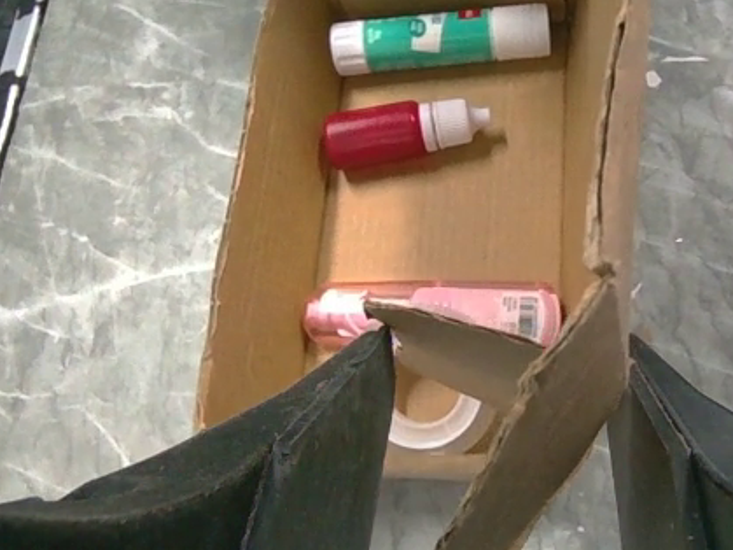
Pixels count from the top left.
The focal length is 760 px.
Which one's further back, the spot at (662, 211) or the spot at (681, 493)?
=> The spot at (662, 211), I'd say.
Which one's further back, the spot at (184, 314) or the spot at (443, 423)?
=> The spot at (184, 314), I'd say.
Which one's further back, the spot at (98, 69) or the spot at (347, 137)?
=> The spot at (98, 69), I'd say.
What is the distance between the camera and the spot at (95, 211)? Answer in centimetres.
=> Approximately 31.3 centimetres.
